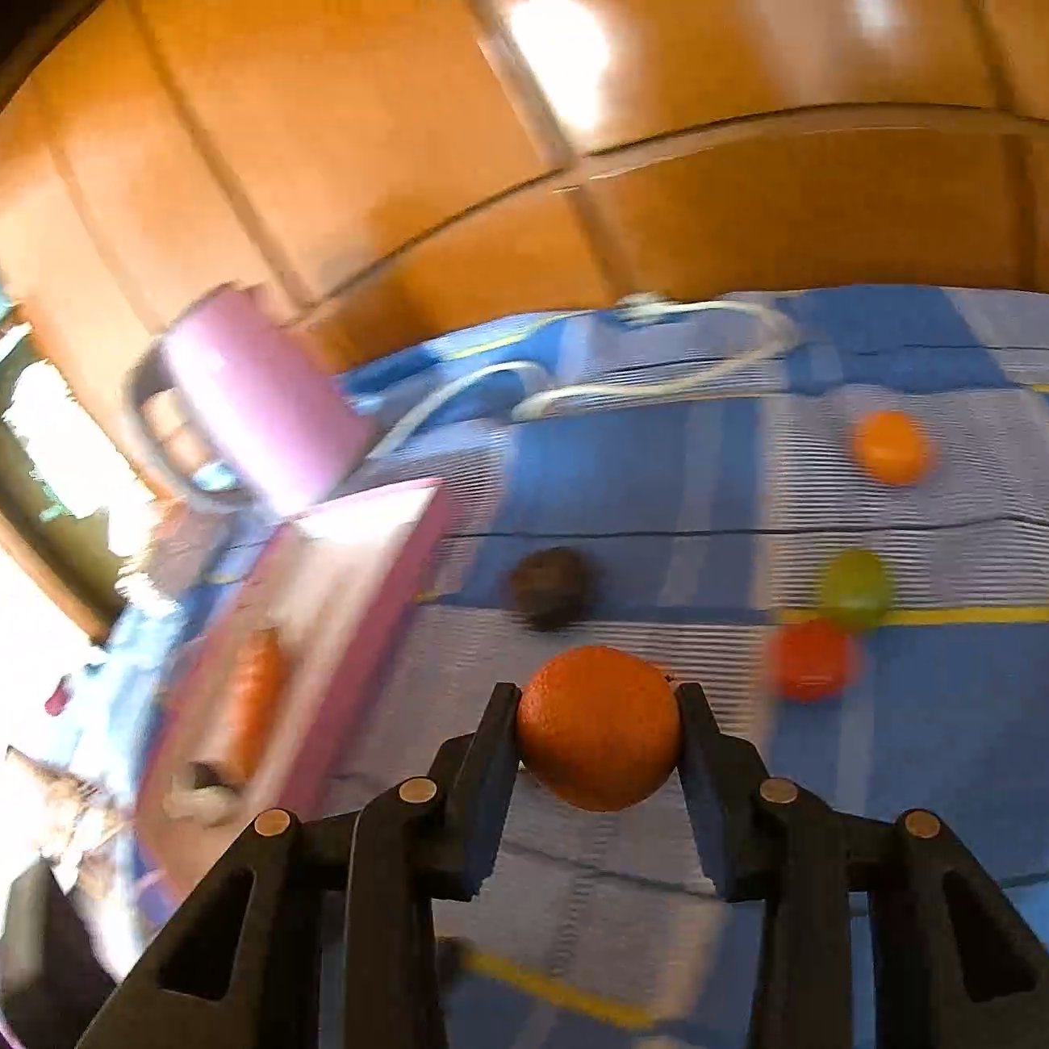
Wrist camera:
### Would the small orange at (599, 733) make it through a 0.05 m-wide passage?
yep

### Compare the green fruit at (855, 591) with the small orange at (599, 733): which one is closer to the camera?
the small orange

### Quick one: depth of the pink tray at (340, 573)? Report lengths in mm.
320 mm

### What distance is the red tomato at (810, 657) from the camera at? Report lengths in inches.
5.9 in

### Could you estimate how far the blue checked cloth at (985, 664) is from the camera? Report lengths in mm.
134 mm

